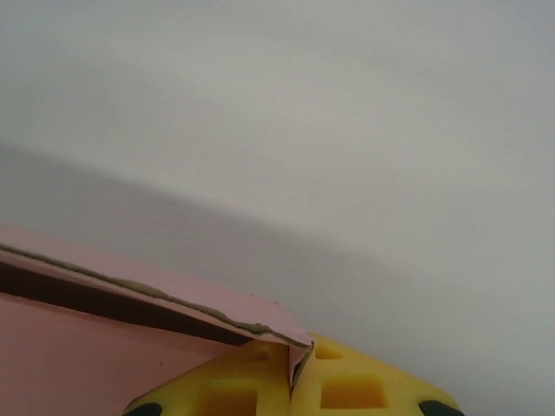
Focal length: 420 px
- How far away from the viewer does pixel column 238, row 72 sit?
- 0.273 m.
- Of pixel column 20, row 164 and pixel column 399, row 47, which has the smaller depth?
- Pixel column 20, row 164.
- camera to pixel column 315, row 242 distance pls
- 0.221 m.
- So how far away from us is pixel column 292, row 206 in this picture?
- 0.229 m.
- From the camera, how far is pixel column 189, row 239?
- 0.209 m.
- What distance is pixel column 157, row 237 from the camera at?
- 0.206 m.
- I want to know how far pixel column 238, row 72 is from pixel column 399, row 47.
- 0.134 m.
